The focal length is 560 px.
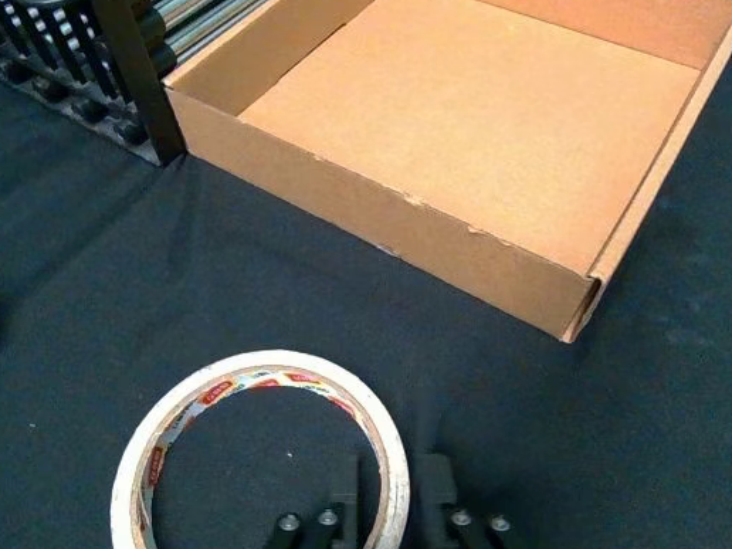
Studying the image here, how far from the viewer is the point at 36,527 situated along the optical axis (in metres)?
0.174

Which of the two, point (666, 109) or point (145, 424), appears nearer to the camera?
point (145, 424)

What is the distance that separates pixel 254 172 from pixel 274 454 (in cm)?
12.7

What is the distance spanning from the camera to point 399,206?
0.683ft

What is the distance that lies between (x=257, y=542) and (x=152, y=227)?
0.472 feet

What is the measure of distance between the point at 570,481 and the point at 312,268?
12.5cm

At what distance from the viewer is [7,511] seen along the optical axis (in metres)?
0.177

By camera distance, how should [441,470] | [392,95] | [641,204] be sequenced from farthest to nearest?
[392,95] > [641,204] > [441,470]

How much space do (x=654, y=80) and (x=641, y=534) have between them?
0.759ft

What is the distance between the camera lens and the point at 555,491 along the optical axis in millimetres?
174

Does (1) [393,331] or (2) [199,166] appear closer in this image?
(1) [393,331]

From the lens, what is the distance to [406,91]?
11.63 inches

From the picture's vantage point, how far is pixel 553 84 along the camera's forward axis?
0.295 metres

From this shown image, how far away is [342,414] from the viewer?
193mm

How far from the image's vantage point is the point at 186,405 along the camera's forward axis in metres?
0.191

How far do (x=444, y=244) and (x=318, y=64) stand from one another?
0.517 feet

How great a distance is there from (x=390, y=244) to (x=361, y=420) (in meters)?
0.075

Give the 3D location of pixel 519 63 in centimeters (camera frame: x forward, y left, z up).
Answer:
(30.7, -8.3, 11.4)

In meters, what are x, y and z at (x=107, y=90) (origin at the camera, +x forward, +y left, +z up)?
(0.266, 0.121, 0.086)

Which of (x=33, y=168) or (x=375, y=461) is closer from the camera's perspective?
(x=375, y=461)

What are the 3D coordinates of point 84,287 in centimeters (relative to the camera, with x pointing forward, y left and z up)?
(23.0, 11.6, -0.5)

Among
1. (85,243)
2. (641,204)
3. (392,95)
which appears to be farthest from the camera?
(392,95)

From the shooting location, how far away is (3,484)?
183 millimetres
